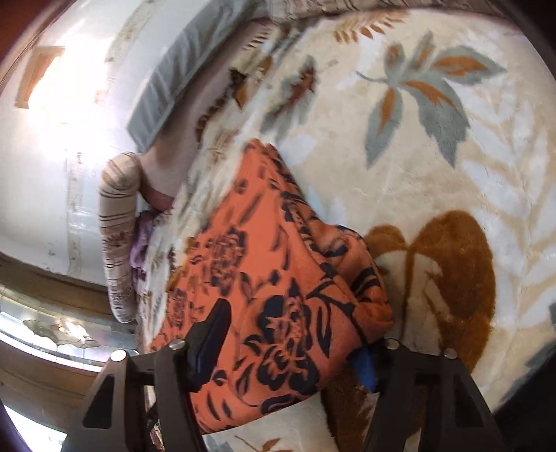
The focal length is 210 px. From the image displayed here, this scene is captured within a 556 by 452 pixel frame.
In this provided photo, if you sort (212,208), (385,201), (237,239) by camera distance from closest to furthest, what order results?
(385,201) → (237,239) → (212,208)

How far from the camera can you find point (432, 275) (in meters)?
0.091

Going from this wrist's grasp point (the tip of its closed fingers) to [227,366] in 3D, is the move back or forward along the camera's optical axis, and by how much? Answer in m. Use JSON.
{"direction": "forward", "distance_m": 0.024}

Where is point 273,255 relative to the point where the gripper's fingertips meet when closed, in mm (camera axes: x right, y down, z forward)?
(-7, -29, 21)

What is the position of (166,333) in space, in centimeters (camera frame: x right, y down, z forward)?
(-22.2, 17.1, 34.4)

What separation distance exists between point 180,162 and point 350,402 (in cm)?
68.3

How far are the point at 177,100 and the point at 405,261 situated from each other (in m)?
0.625

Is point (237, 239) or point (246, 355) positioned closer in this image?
point (246, 355)

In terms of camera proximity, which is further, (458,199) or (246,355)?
(246,355)

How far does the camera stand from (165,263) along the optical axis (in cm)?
53.4

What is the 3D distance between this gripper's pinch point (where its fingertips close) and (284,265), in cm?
2.4

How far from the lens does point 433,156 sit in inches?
3.92

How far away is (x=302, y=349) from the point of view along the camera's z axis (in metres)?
0.102

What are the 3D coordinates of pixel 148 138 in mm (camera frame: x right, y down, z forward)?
(-366, -291, 456)

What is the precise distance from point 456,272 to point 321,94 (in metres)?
0.227

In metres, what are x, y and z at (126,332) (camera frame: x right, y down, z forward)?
(-0.954, 0.541, 0.984)

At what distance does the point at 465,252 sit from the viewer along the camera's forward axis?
79 millimetres

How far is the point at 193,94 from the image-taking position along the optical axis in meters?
0.449

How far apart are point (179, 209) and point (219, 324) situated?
0.554 meters

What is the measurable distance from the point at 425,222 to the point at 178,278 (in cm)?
37.8

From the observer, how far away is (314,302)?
103mm

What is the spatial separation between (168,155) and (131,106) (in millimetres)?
206

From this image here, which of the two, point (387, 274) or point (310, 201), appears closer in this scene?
point (387, 274)

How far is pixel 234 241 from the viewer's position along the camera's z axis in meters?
0.207

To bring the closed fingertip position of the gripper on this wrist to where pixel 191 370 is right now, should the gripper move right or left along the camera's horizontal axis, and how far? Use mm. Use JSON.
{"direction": "left", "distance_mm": 36}

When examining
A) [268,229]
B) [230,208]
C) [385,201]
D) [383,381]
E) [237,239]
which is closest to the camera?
[383,381]

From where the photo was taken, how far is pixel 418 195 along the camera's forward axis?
4.15 inches
